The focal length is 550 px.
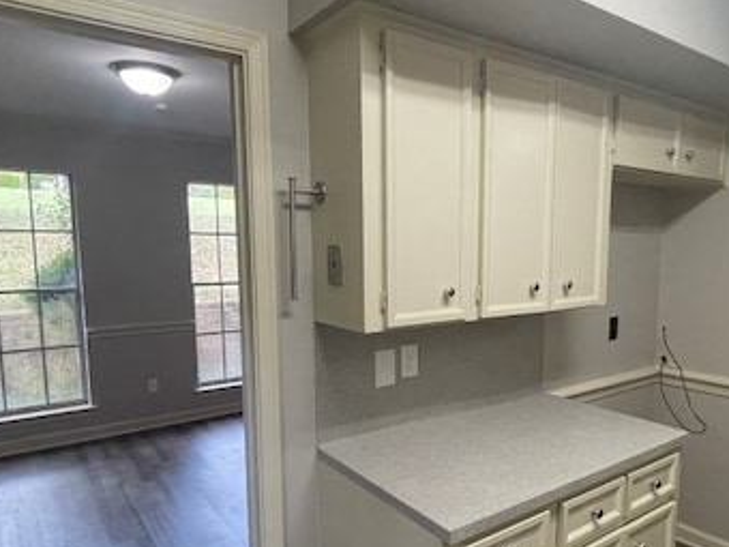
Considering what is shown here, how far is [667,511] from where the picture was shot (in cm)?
173

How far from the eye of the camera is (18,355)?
4749 millimetres

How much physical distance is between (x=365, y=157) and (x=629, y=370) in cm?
204

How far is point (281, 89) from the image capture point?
1.72 metres

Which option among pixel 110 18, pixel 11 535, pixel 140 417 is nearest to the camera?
pixel 110 18

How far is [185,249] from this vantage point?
5.28 meters

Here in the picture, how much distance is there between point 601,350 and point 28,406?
14.7 feet

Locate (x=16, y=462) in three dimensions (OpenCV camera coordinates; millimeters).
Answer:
(-2562, 1437, 4389)

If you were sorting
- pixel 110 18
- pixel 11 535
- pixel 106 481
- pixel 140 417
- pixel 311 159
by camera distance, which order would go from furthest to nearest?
pixel 140 417, pixel 106 481, pixel 11 535, pixel 311 159, pixel 110 18

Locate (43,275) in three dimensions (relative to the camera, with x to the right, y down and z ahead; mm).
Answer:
(-2555, 42, 4830)

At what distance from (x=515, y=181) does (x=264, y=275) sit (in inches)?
34.0

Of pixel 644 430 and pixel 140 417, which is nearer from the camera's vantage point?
pixel 644 430

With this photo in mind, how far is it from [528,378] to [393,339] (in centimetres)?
74

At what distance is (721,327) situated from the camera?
101 inches

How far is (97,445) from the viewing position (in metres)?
4.71

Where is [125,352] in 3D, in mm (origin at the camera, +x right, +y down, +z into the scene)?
(-2023, 712, 5018)

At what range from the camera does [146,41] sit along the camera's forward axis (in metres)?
1.58

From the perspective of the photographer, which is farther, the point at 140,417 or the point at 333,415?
the point at 140,417

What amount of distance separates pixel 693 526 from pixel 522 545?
196 cm

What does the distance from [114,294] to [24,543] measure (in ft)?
7.49

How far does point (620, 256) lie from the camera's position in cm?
266

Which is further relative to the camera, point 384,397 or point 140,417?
point 140,417

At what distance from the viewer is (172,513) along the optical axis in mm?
3375
